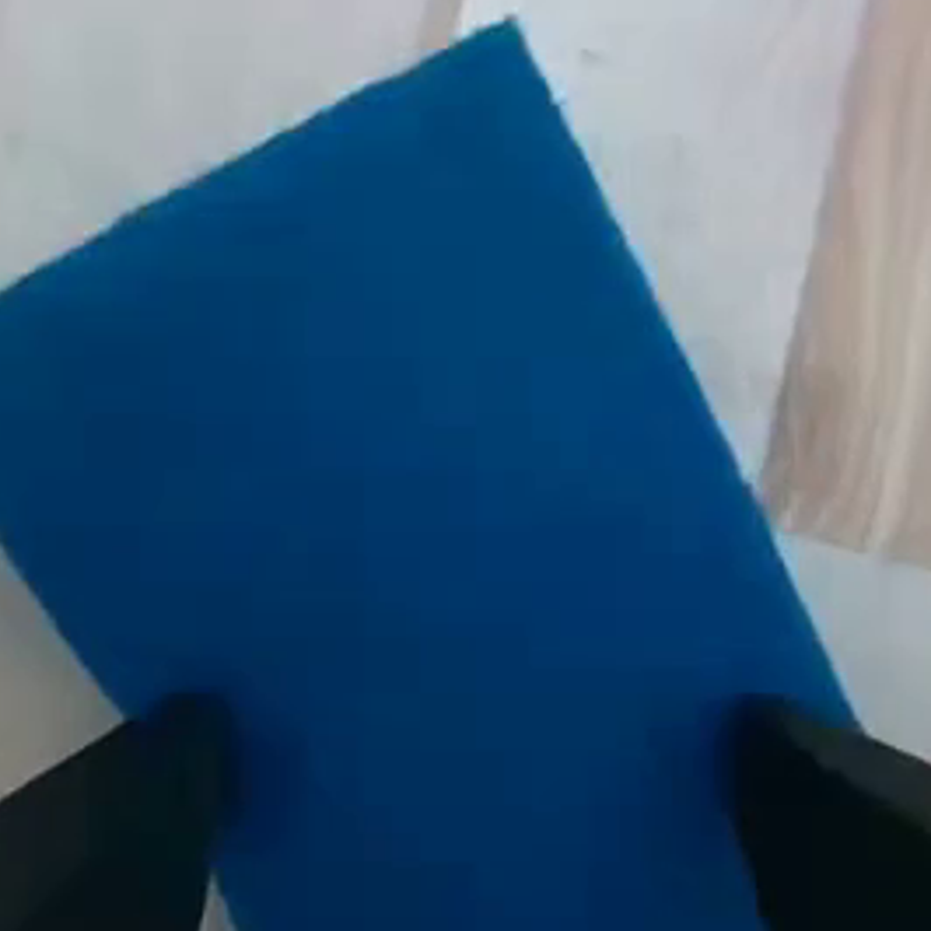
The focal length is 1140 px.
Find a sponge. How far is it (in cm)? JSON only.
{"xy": [400, 610], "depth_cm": 9.7}
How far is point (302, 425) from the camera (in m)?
0.094
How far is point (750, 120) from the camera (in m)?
0.098
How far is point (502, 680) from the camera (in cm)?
9.9
